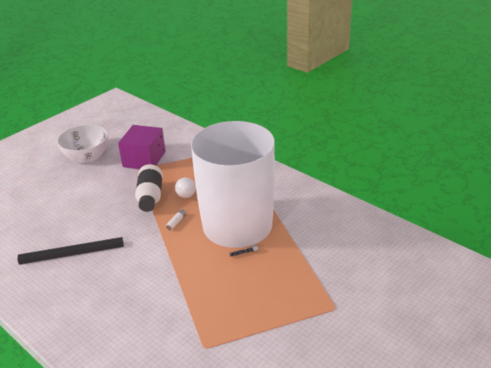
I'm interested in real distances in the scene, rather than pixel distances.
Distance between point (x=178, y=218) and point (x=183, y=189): 3 in
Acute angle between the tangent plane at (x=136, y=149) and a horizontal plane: 90°
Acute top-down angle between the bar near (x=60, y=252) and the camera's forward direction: 79°
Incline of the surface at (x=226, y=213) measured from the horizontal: 88°
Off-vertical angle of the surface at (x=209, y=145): 0°
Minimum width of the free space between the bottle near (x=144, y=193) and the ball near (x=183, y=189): 1 in
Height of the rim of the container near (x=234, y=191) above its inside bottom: 7 in
